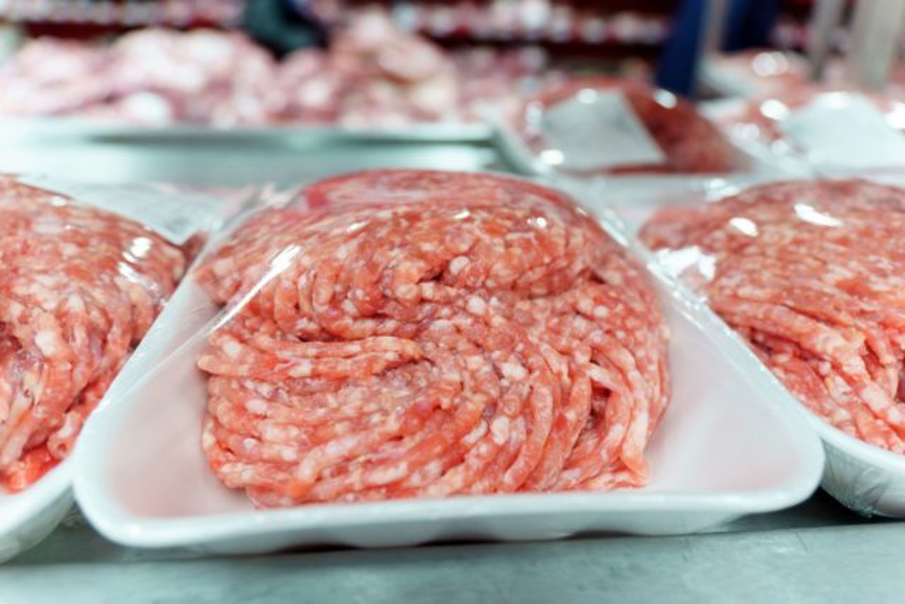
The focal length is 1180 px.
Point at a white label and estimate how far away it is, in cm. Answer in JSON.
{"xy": [142, 205], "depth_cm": 38.8}
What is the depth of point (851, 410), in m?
0.33
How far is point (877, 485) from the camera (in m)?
0.31
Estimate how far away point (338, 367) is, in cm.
31.7
